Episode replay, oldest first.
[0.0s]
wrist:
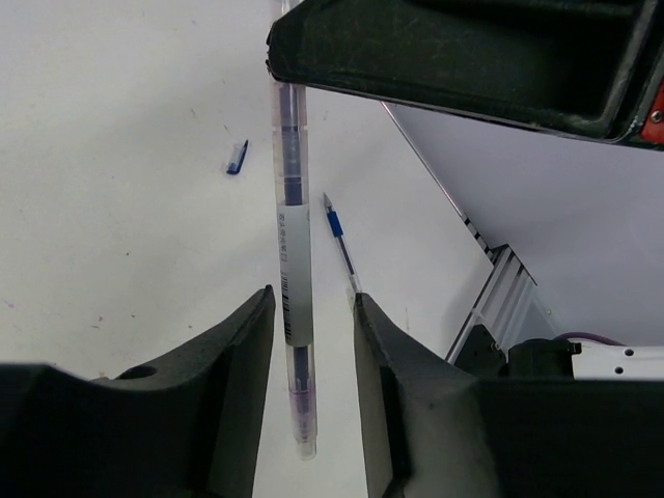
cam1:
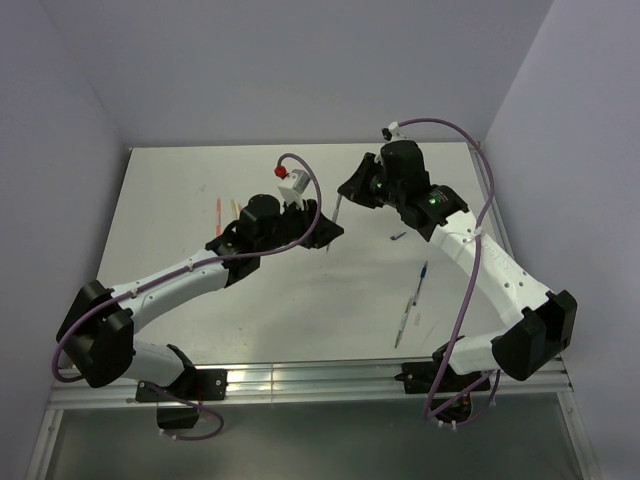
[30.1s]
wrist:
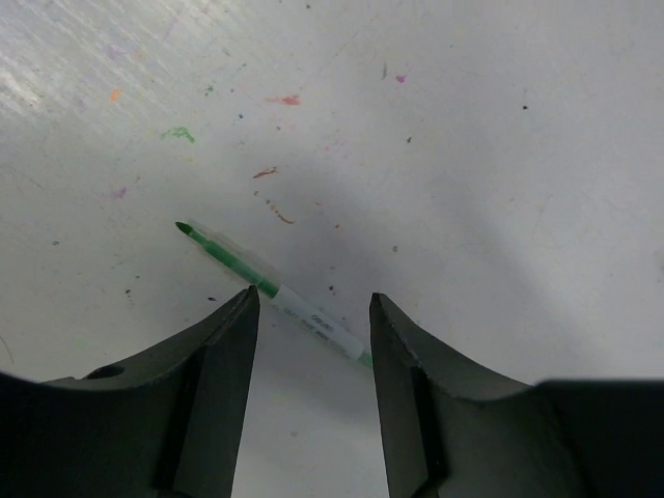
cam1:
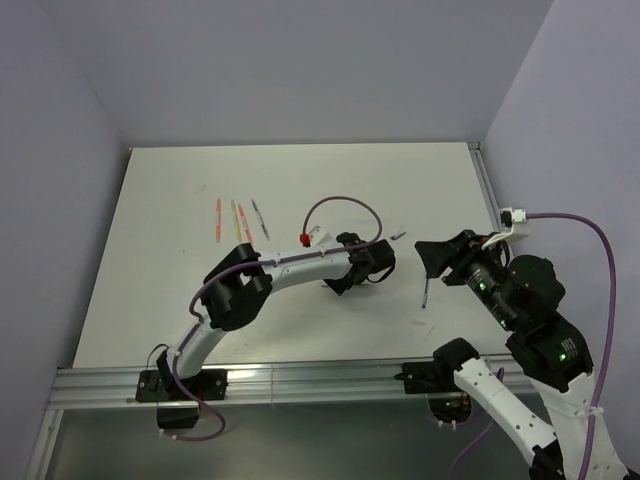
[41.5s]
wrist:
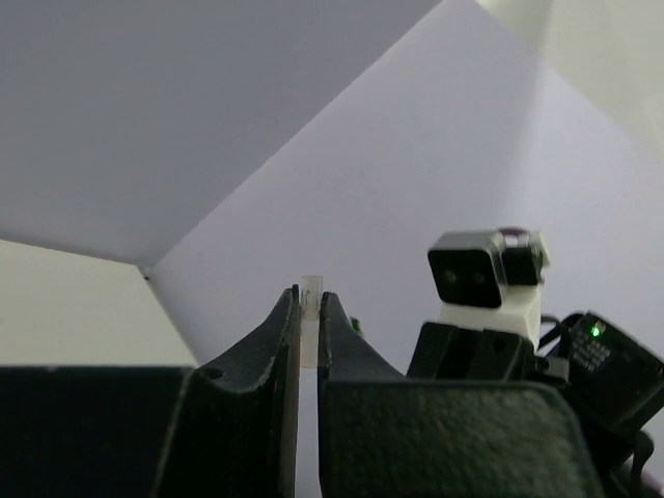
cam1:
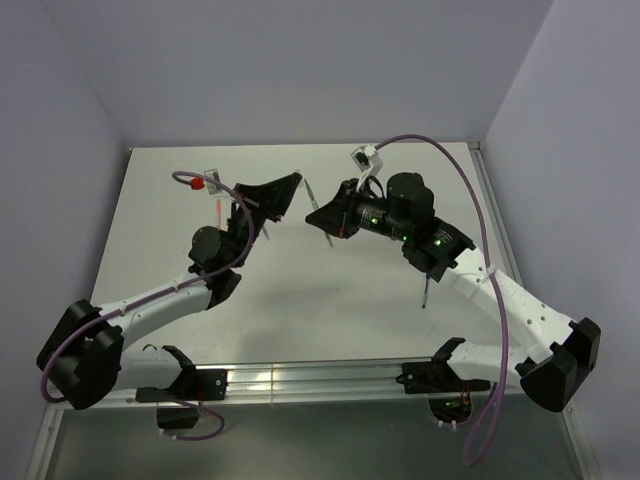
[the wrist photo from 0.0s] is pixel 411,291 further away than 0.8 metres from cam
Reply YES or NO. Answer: NO.
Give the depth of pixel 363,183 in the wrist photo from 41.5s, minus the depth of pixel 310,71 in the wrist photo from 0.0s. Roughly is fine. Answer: 0.71 metres.
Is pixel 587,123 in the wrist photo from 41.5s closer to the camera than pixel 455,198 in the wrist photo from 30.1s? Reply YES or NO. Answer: NO.
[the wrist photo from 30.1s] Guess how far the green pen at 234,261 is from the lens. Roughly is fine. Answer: 0.16 metres.
